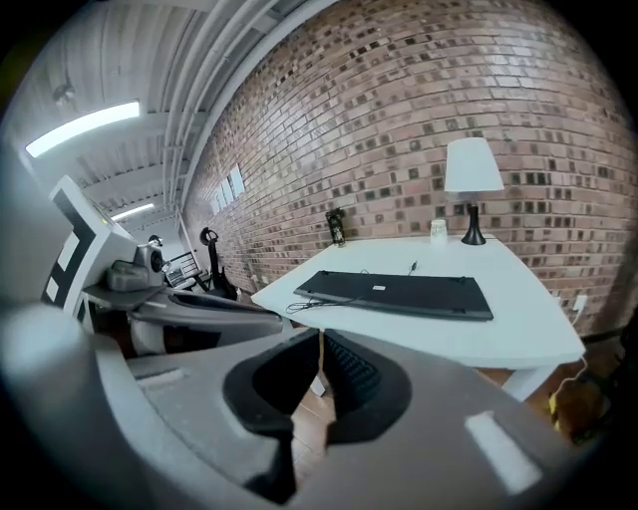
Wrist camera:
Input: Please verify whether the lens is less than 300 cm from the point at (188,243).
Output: Nope.
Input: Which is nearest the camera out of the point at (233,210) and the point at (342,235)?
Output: The point at (342,235).
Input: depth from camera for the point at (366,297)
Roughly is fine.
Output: 31 cm.
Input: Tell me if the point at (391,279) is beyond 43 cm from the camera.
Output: Nope.
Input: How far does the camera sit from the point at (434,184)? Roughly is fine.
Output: 52 cm.
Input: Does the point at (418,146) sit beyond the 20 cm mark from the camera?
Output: Yep.
